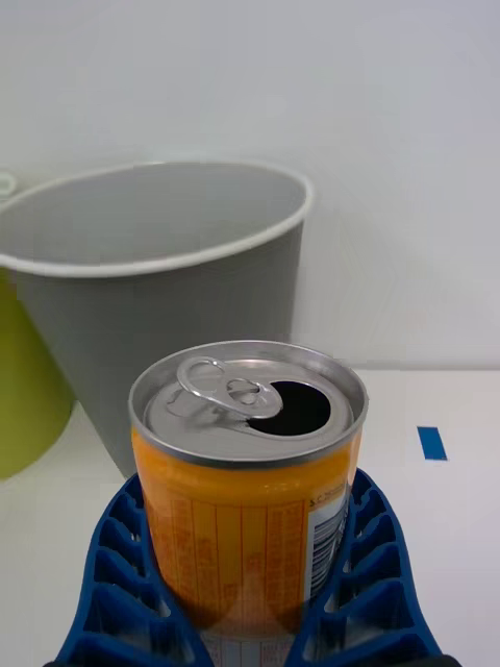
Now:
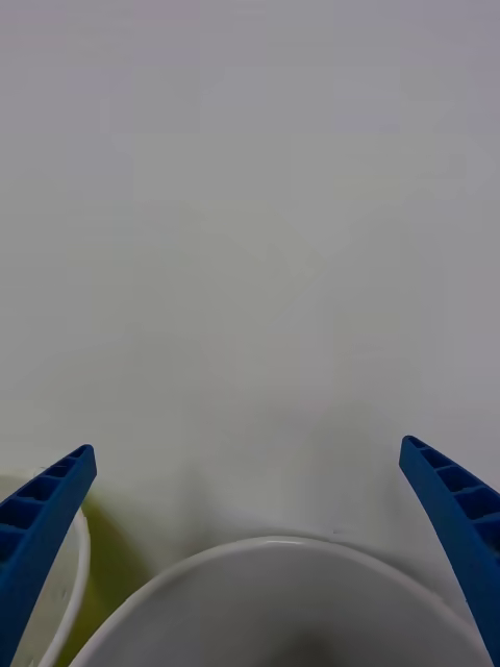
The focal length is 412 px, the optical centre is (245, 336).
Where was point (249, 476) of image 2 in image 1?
[129, 116]
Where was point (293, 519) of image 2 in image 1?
[164, 151]
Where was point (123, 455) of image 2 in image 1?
[33, 126]
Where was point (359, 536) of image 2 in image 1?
[208, 152]
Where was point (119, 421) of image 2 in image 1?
[26, 91]
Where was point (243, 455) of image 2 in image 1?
[123, 98]
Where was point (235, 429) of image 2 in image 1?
[115, 75]
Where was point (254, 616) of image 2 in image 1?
[146, 229]
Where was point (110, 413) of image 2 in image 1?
[18, 84]
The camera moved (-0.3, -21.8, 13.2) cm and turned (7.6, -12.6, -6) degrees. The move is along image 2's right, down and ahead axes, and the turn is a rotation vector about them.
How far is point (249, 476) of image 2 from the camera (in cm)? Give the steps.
Match in image 1: (129, 116)
Lens distortion: small
Corrected for the turn = (129, 116) rotated by (-7.6, 12.6, 6) degrees = (245, 182)
Disparity in y = 182 − 476 = -294 px
Pixels from centre = 182 − 336 = -154 px
Depth = (focal length × move down − pixels from centre × move ahead) ÷ disparity = (412 × (-21.8) − (-154) × 13.2) ÷ (-294) = (-8981.6 − (-2032.8)) ÷ (-294) = -6948.8 ÷ (-294) = 23.6 cm
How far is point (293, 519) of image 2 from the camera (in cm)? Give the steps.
Match in image 1: (164, 151)
Lens distortion: small
Corrected for the turn = (164, 151) rotated by (-7.6, 12.6, 6) degrees = (273, 213)
Disparity in y = 213 − 519 = -306 px
Pixels from centre = 213 − 336 = -123 px
Depth = (focal length × move down − pixels from centre × move ahead) ÷ disparity = (412 × (-21.8) − (-123) × 13.2) ÷ (-306) = (-8981.6 − (-1623.6)) ÷ (-306) = -7358 ÷ (-306) = 24.0 cm
